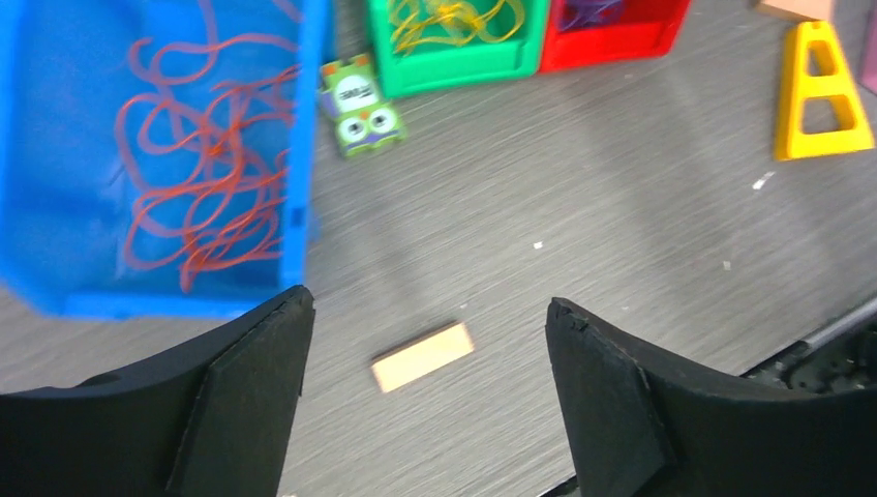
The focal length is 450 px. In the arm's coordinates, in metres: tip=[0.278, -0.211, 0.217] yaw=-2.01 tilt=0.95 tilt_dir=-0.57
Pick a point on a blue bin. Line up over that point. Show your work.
Blue bin: pixel (68, 82)
Spot straight below the gripper: (385, 289)
Gap right in the image ~ -0.183 m
Gap up in the image ~ 0.117 m
Image right, in the arm's axes = (cos(yaw), sin(yaw)) = (cos(-2.01), sin(-2.01)) = (-0.425, -0.905)
Image up, in the arm's axes = (-sin(yaw), cos(yaw)) = (0.905, -0.425)
Move = gap right * image right + gap up * image up = -0.183 * (-0.425, -0.905) + 0.117 * (0.905, -0.425) = (0.184, 0.116) m
Target = tip + move = (0.278, -0.211) + (0.184, 0.116) = (0.462, -0.095) m
Distance to move = sqrt(0.184**2 + 0.116**2) = 0.218 m
Lined up already (within 0.02 m)? 0.218 >= 0.02, so no
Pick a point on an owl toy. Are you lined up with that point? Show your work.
Owl toy: pixel (369, 126)
Spot straight below the gripper: (385, 289)
Gap right in the image ~ -0.015 m
Gap up in the image ~ 0.121 m
Image right, in the arm's axes = (cos(yaw), sin(yaw)) = (cos(-2.01), sin(-2.01)) = (-0.425, -0.905)
Image up, in the arm's axes = (-sin(yaw), cos(yaw)) = (0.905, -0.425)
Move = gap right * image right + gap up * image up = -0.015 * (-0.425, -0.905) + 0.121 * (0.905, -0.425) = (0.116, -0.038) m
Target = tip + move = (0.278, -0.211) + (0.116, -0.038) = (0.394, -0.249) m
Distance to move = sqrt(0.116**2 + (-0.038)**2) = 0.122 m
Lined up (within 0.02 m)? 0.122 >= 0.02, so no
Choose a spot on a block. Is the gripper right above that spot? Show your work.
Block: pixel (436, 349)
Spot straight below the gripper: (385, 289)
Gap right in the image ~ 0.039 m
Gap up in the image ~ -0.045 m
Image right, in the arm's axes = (cos(yaw), sin(yaw)) = (cos(-2.01), sin(-2.01)) = (-0.425, -0.905)
Image up, in the arm's axes = (-sin(yaw), cos(yaw)) = (0.905, -0.425)
Move = gap right * image right + gap up * image up = 0.039 * (-0.425, -0.905) + (-0.045) * (0.905, -0.425) = (-0.057, -0.016) m
Target = tip + move = (0.278, -0.211) + (-0.057, -0.016) = (0.221, -0.227) m
Distance to move = sqrt((-0.057)**2 + (-0.016)**2) = 0.059 m
Lined up (within 0.02 m)? 0.059 >= 0.02, so no
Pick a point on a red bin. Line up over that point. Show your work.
Red bin: pixel (637, 36)
Spot straight below the gripper: (385, 289)
Gap right in the image ~ 0.194 m
Gap up in the image ~ 0.201 m
Image right, in the arm's axes = (cos(yaw), sin(yaw)) = (cos(-2.01), sin(-2.01)) = (-0.425, -0.905)
Image up, in the arm's axes = (-sin(yaw), cos(yaw)) = (0.905, -0.425)
Move = gap right * image right + gap up * image up = 0.194 * (-0.425, -0.905) + 0.201 * (0.905, -0.425) = (0.099, -0.261) m
Target = tip + move = (0.278, -0.211) + (0.099, -0.261) = (0.377, -0.472) m
Distance to move = sqrt(0.099**2 + (-0.261)**2) = 0.279 m
Lined up already (within 0.02 m)? 0.279 >= 0.02, so no
